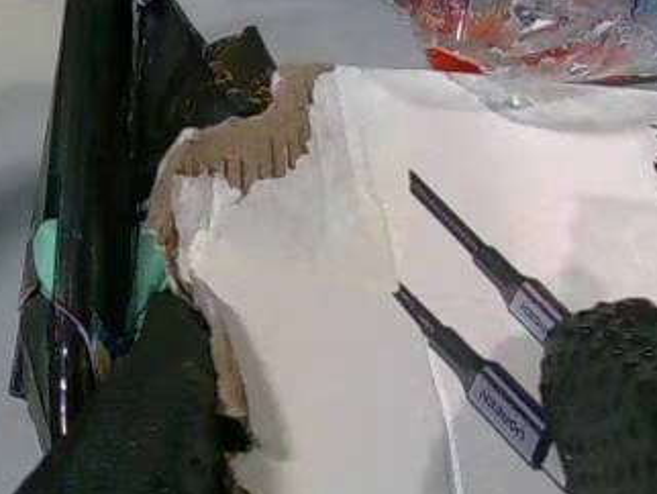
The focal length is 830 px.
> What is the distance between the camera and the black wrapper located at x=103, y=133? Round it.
13 centimeters
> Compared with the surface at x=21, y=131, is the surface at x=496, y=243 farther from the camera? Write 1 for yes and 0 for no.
0
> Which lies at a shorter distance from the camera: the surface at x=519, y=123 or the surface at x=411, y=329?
the surface at x=411, y=329
